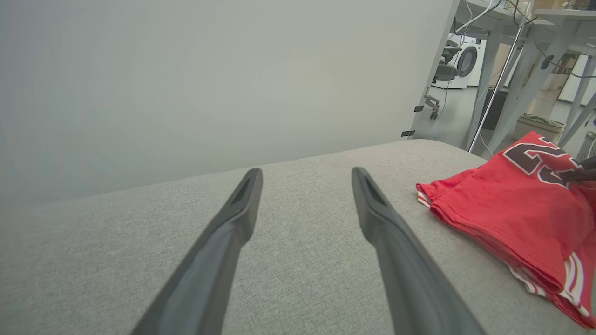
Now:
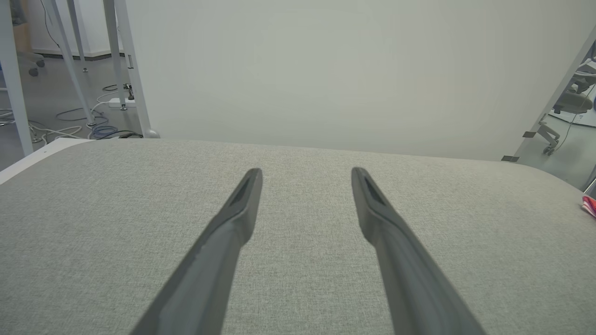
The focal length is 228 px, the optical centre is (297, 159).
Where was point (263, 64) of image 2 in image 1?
[116, 79]
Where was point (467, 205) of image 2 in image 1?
hidden
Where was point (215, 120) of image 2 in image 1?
[69, 163]
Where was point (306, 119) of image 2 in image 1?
[196, 137]
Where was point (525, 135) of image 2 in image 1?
[415, 109]
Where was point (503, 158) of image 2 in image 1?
[402, 134]
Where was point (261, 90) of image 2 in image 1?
[124, 112]
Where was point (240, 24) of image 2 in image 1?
[65, 31]
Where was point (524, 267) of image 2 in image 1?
[453, 272]
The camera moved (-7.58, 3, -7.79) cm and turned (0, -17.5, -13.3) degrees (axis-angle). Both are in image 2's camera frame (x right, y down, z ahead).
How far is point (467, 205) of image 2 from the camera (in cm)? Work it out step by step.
In image 1: hidden, so can't triangulate
Estimated depth ≈ 33.7 cm
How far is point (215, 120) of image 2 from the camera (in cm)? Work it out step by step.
In image 1: (69, 163)
Lens distortion: too large to triangulate
Estimated depth ≈ 67.2 cm
